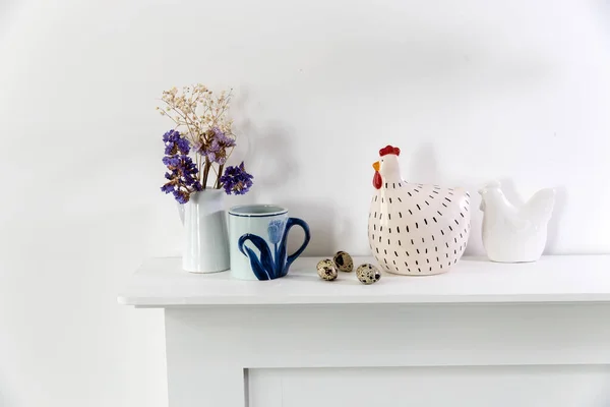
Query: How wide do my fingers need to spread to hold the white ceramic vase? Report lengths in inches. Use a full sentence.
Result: The span of the white ceramic vase from edge to edge is 2 inches.
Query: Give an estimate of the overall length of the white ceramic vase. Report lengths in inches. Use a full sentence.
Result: The actual length of the white ceramic vase is close to 4 inches.
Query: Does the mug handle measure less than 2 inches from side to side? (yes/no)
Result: Yes.
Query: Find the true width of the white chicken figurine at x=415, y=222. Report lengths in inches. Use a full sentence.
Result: The real-world width of the white chicken figurine at x=415, y=222 is close to 5 inches.
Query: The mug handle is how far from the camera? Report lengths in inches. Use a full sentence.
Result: Looking through the camera, the mug handle is about 46 inches away.
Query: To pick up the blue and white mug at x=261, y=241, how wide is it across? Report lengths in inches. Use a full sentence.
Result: For the blue and white mug at x=261, y=241, the width is 4 inches.
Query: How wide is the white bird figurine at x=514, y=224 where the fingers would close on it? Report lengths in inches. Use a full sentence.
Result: The span of the white bird figurine at x=514, y=224 from edge to edge is 4 inches.
